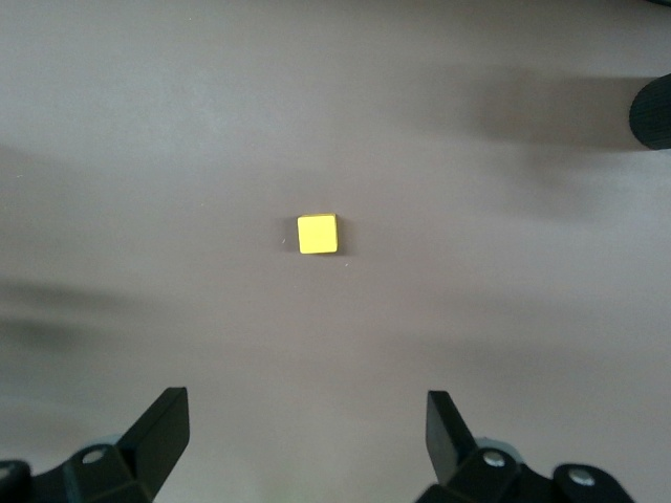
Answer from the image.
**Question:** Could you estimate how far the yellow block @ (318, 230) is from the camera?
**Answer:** 545 mm

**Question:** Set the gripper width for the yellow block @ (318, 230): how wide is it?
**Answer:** 52 mm

